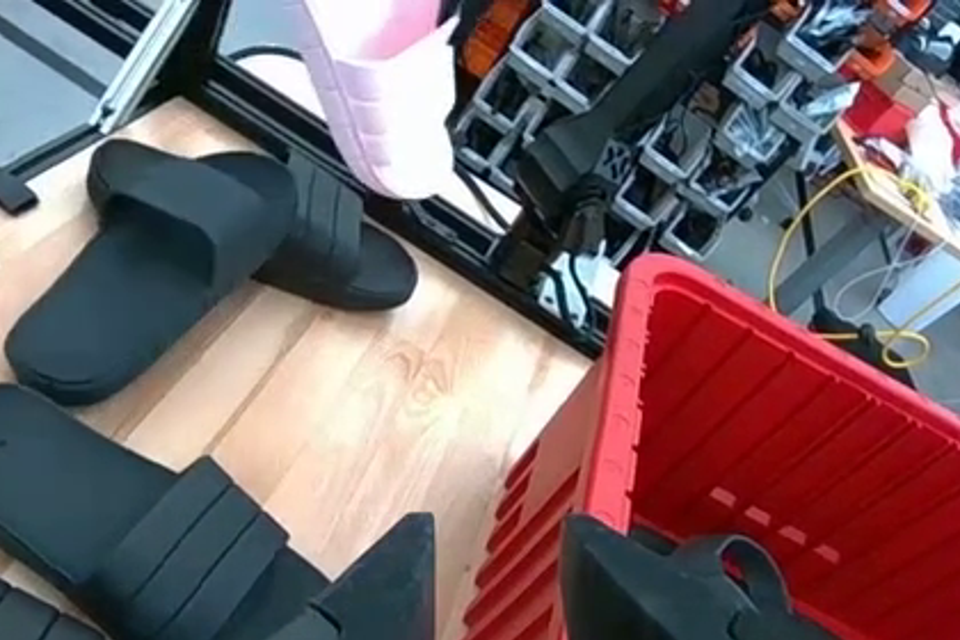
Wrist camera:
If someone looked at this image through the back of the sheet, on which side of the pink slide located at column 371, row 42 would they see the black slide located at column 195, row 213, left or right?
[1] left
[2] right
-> 2
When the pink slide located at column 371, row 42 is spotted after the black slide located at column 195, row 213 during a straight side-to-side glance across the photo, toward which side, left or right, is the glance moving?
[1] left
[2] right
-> 2
